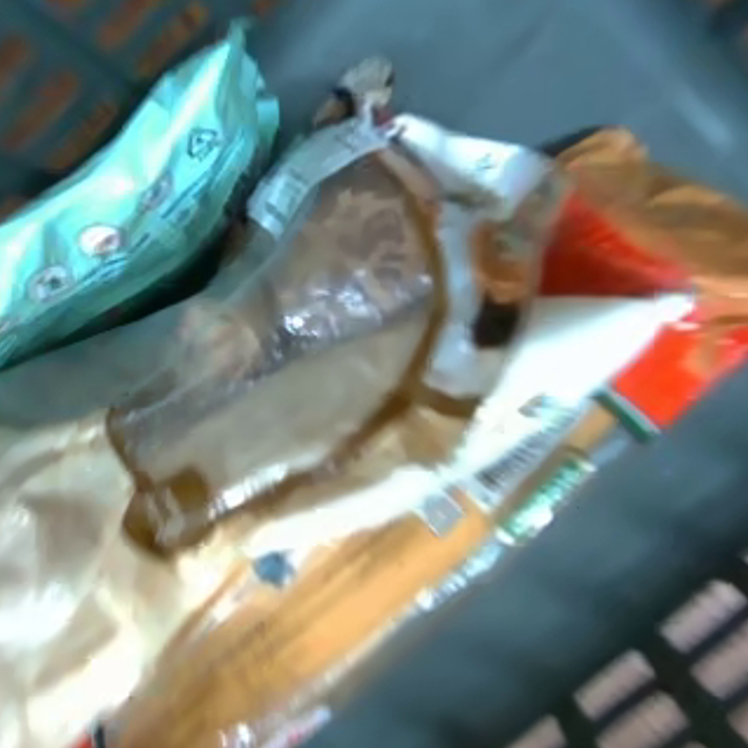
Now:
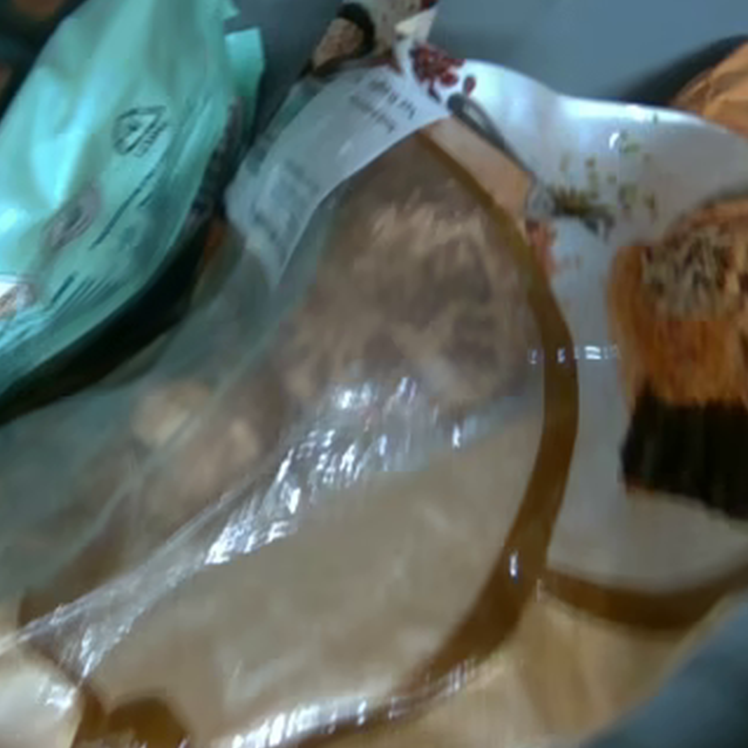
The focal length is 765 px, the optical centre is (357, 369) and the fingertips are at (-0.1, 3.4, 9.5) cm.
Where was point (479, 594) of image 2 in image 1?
[385, 402]
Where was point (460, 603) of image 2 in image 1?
[373, 407]
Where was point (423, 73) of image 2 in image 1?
[376, 122]
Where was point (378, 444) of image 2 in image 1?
[332, 324]
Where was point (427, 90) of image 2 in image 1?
[378, 131]
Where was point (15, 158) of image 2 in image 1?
[128, 150]
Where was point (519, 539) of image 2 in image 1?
[410, 373]
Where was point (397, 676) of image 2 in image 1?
[333, 445]
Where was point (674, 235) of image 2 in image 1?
[512, 217]
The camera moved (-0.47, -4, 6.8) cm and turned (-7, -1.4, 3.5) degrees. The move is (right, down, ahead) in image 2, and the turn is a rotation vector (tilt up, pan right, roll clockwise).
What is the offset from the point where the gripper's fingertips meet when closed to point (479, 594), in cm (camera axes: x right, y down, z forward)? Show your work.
In image 1: (385, 402)
Lens distortion: small
With the camera's turn undone = (385, 402) rotated by (7, 1.4, -3.5) degrees = (403, 306)
Parallax in y = 306 - 594 = -288 px
Pixels from centre = 306 - 369 = -63 px
Depth = (focal length * move down - pixels from centre * move ahead) / parallax = (765 * (-4) - (-63) * 6.8) / (-288) = (-3060 - (-428.4)) / (-288) = -2631.6 / (-288) = 9.1 cm
Right of the camera = (x - centre x) * depth / focal length = (479 - 357) * 9.1 / 765 = 1.5 cm
Down from the camera = (y - centre y) * depth / focal length = (594 - 369) * 9.1 / 765 = 2.7 cm
From the fingertips = (right, down, depth) - fingertips = (1.5, 2.7, 9.1) - (-0.1, 3.4, 9.5) = (1.6, -0.7, -0.4) cm
Would closing now pinch that exact spot? yes
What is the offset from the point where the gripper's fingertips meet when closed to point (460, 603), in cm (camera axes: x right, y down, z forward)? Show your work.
In image 1: (373, 407)
Lens distortion: small
With the camera's turn undone = (373, 407) rotated by (7, 1.4, -3.5) degrees = (391, 312)
Parallax in y = 312 - 603 = -291 px
Pixels from centre = 312 - 369 = -57 px
Depth = (focal length * move down - pixels from centre * move ahead) / parallax = (765 * (-4) - (-57) * 6.8) / (-291) = (-3060 - (-387.6)) / (-291) = -2672.4 / (-291) = 9.2 cm
Right of the camera = (x - centre x) * depth / focal length = (460 - 357) * 9.2 / 765 = 1.2 cm
Down from the camera = (y - centre y) * depth / focal length = (603 - 369) * 9.2 / 765 = 2.8 cm
From the fingertips = (right, down, depth) - fingertips = (1.2, 2.8, 9.2) - (-0.1, 3.4, 9.5) = (1.3, -0.6, -0.3) cm
Would closing now pinch that exact spot? yes
